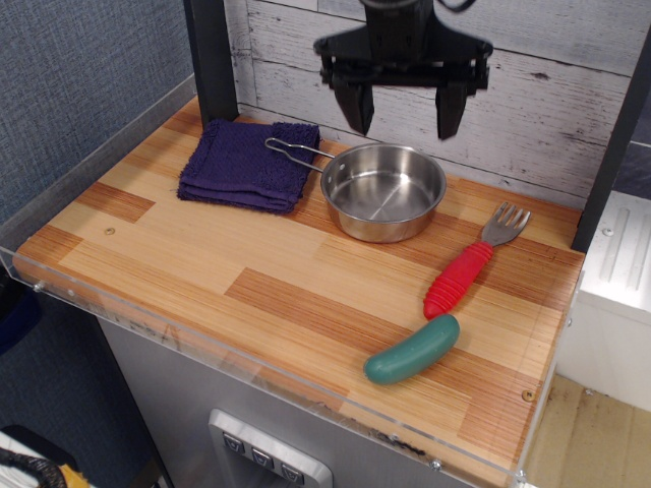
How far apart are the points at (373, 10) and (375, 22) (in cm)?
1.6
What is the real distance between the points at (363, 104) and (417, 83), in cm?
4.1
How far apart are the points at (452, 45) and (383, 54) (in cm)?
3.9
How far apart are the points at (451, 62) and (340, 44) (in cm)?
6.7
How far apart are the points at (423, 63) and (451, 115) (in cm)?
4.1
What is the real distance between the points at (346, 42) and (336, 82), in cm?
2.4
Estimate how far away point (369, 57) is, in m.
0.355
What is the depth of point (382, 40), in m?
0.339
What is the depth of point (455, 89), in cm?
35.4
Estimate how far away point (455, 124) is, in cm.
38.1
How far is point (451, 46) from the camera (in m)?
0.348
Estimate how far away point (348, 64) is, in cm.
37.1
